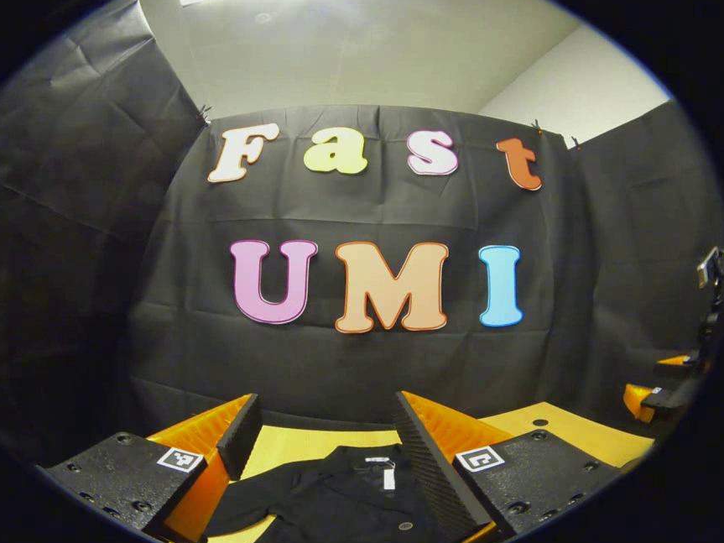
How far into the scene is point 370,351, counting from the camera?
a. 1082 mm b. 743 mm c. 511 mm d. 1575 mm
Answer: b
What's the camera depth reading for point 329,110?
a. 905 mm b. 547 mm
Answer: a
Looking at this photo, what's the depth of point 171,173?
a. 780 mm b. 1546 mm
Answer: a
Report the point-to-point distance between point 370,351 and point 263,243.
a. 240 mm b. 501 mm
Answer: b
